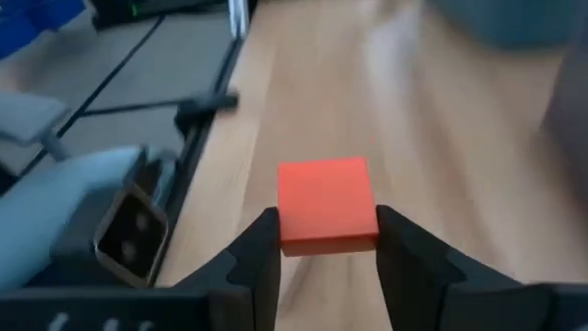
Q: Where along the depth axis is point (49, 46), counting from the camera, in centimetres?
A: 270.0
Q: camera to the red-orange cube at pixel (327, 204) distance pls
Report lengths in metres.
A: 0.099
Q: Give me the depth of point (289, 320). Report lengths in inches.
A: 6.1
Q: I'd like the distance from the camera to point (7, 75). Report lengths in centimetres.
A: 223.9
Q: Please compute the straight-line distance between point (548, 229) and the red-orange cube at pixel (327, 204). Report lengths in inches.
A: 5.2
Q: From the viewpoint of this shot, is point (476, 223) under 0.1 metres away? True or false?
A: False.
